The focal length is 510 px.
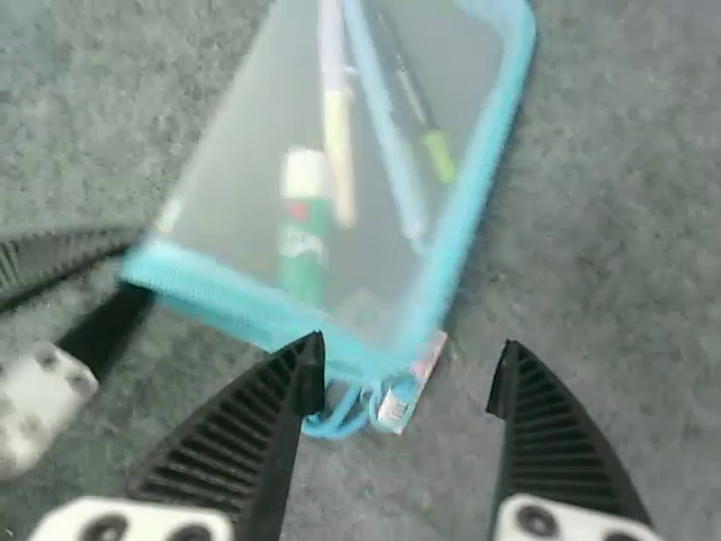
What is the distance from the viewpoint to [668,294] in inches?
11.19

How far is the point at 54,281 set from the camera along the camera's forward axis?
18.1cm

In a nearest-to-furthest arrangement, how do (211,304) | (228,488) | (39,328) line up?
(228,488) → (211,304) → (39,328)

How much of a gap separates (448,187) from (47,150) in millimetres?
205

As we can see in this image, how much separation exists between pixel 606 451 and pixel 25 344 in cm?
27.7

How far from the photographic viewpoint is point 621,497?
3.19 inches

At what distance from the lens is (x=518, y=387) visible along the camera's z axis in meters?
0.109

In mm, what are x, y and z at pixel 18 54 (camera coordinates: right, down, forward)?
(-177, -108, 253)

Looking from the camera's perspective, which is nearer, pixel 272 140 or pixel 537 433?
pixel 537 433

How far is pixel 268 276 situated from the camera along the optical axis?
0.265m

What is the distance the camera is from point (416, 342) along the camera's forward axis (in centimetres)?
25.5

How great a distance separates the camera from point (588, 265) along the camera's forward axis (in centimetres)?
28.0

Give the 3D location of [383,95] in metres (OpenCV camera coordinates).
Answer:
(0.006, -0.092, 0.267)

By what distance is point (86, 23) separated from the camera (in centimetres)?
25.5

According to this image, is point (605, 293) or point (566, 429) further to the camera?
point (605, 293)

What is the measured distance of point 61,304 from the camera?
26.0 centimetres

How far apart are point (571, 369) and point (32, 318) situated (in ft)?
0.939

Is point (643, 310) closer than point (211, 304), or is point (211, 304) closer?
point (211, 304)

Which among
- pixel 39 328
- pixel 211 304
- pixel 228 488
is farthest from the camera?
pixel 39 328

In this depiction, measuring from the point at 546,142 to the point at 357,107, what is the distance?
0.339 ft

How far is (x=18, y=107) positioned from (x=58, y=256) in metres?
0.122

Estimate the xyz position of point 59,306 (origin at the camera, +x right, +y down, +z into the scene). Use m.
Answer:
(-0.159, 0.018, 0.260)

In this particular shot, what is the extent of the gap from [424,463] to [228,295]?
144 millimetres
